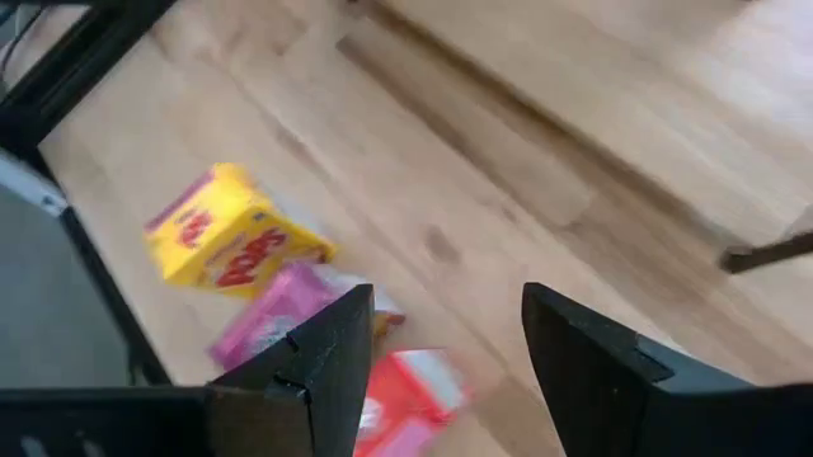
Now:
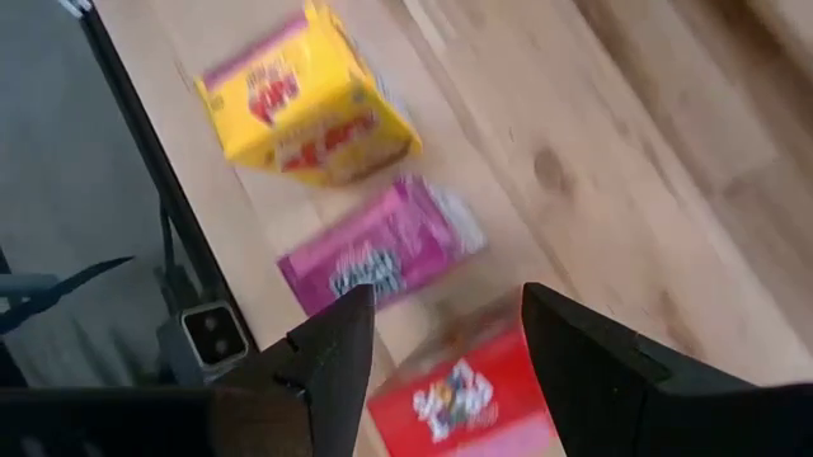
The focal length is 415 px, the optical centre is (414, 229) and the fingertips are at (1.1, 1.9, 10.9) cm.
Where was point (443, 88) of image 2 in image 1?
[345, 205]
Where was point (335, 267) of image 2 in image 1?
[249, 341]
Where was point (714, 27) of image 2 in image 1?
[524, 122]
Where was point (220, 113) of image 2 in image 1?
[158, 249]
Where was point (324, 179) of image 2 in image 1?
[256, 290]
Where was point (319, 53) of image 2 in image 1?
[225, 192]
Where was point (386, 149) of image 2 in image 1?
[303, 256]
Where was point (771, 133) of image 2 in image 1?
[585, 181]
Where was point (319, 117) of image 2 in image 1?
[231, 237]
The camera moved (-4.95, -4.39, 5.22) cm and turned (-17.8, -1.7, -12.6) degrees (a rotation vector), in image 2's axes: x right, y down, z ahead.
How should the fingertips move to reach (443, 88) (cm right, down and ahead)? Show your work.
Same point in image 1: (345, 205)
Lens distortion: small
Without the rotation = (345, 205) rotated by (17.8, 1.7, 12.6) degrees = (375, 56)
Shift in x = 375 − 443 = -68 px
Pixels from centre = 375 − 414 = -39 px
Depth = (focal length × move right − pixels from centre × move ahead) ÷ shift = (415 × (-4.95) − (-39) × 5.22) ÷ (-68) = (-2054.25 − (-203.58)) ÷ (-68) = -1850.67 ÷ (-68) = 27.2 cm
Right of the camera = (x − centre x) × depth ÷ focal length = (443 − 414) × 27.2 ÷ 415 = 1.9 cm
Down from the camera = (y − centre y) × depth ÷ focal length = (88 − 229) × 27.2 ÷ 415 = -9.2 cm
Offset = (right, down, depth) − fingertips = (1.9, -9.2, 27.2) − (1.1, 1.9, 10.9) = (0.8, -11.1, 16.3) cm
Between the fingers? no
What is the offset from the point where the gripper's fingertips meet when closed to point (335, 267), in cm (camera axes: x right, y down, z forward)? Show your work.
Same point in image 1: (249, 341)
Lens distortion: small
Without the rotation = (249, 341) rotated by (17.8, 1.7, 12.6) degrees = (261, 174)
Shift in y = 174 − 267 = -93 px
Pixels from centre = 174 − 229 = -55 px
Depth = (focal length × move down − pixels from centre × move ahead) ÷ shift = (415 × (-4.39) − (-55) × 5.22) ÷ (-93) = (-1821.85 − (-287.1)) ÷ (-93) = -1534.75 ÷ (-93) = 16.5 cm
Right of the camera = (x − centre x) × depth ÷ focal length = (335 − 414) × 16.5 ÷ 415 = -3.1 cm
Down from the camera = (y − centre y) × depth ÷ focal length = (267 − 229) × 16.5 ÷ 415 = 1.5 cm
Offset = (right, down, depth) − fingertips = (-3.1, 1.5, 16.5) − (1.1, 1.9, 10.9) = (-4.2, -0.4, 5.6) cm
Between the fingers? no
